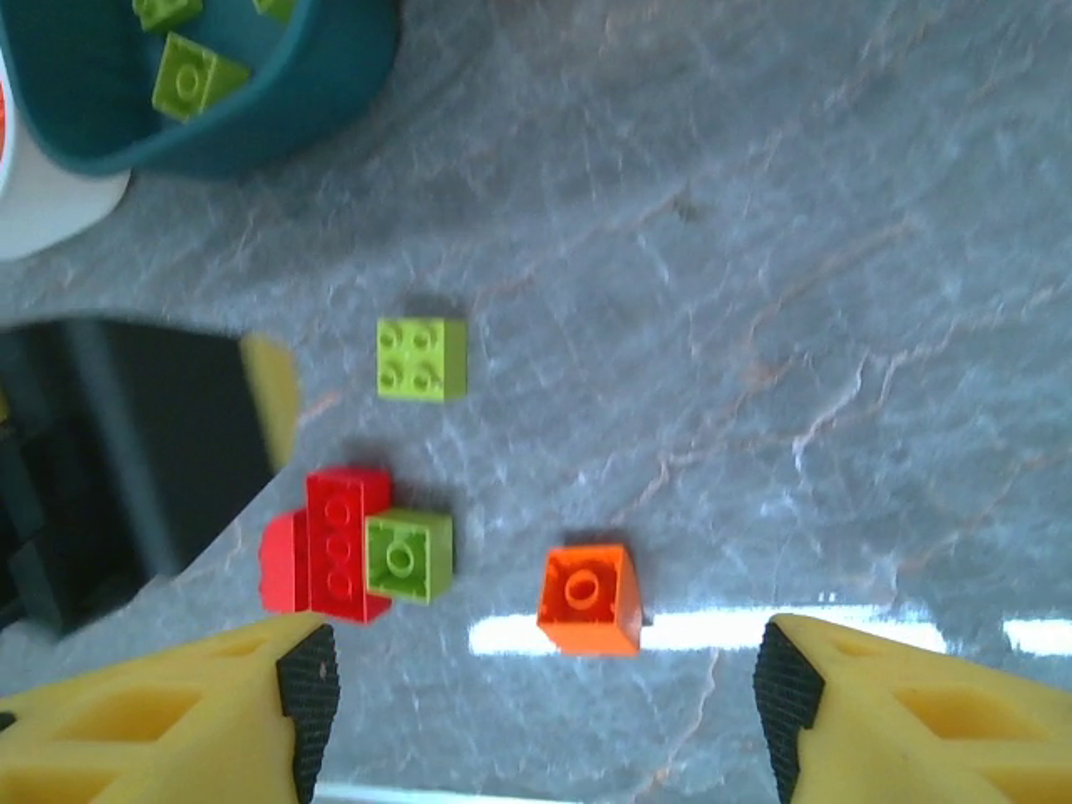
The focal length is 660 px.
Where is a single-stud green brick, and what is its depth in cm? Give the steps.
Pixel: (407, 543)
Endpoints: (409, 511), (409, 600)
Span in the image = 600 - 511 = 89 px
Actual span ≈ 3.6 cm
Distance = focal length × actual span / span in the image = 660 × 3.6 / 89 = 26.7 cm
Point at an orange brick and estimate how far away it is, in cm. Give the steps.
Pixel: (590, 602)
Endpoints: (589, 546), (589, 654)
Span in the image = 654 - 546 = 108 px
Actual span ≈ 4.0 cm
Distance = focal length × actual span / span in the image = 660 × 4.0 / 108 = 24.4 cm
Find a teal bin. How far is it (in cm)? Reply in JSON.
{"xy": [84, 62], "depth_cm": 29.3}
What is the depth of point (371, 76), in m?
0.262
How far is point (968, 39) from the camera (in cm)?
19.8
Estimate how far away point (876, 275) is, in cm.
21.4
